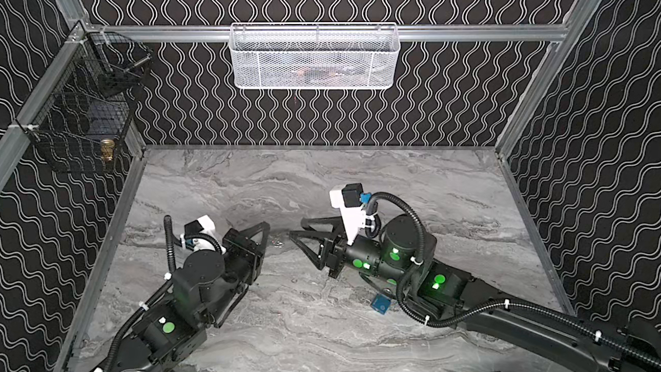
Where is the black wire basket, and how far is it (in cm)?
(81, 122), 94.3 cm
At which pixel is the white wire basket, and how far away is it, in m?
(312, 56), 0.615 m
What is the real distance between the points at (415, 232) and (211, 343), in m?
0.596
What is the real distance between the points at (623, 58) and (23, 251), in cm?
126.7
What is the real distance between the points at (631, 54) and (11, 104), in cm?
121.7
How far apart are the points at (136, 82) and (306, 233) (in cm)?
57.5
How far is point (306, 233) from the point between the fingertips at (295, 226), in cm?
4.6
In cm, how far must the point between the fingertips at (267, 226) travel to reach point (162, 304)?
23.1
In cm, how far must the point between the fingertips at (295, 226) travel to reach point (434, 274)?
23.8
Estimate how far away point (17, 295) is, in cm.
74.7
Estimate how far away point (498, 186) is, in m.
1.138
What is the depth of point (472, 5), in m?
0.913
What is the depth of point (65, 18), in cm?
89.7
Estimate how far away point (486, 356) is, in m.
0.838
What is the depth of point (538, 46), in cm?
99.3
